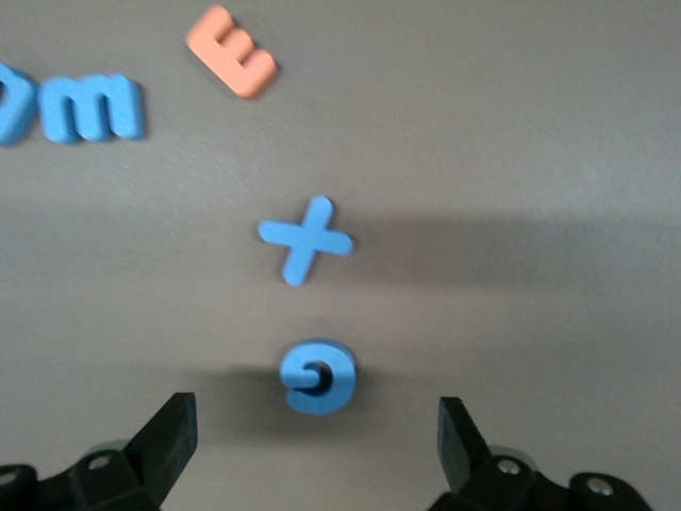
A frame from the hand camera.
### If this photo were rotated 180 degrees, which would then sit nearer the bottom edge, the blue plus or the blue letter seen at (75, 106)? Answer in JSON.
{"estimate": "the blue letter"}

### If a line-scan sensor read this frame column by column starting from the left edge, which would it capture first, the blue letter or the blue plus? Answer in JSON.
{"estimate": "the blue letter"}

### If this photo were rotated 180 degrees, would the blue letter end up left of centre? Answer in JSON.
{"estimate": "no"}

